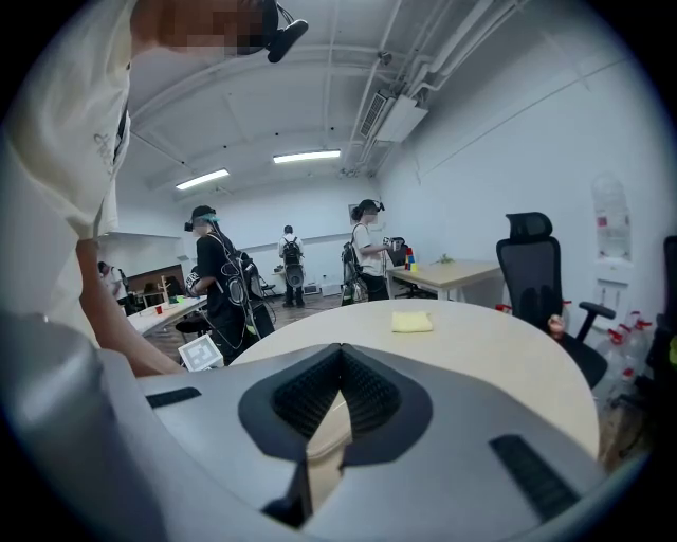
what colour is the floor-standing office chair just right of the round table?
The office chair is black.
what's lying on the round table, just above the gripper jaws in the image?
a folded cloth
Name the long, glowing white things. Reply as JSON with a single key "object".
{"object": "ceiling lights"}
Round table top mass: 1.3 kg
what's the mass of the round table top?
The round table top has a mass of 1.3 kg.
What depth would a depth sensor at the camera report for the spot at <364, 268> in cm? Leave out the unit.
146
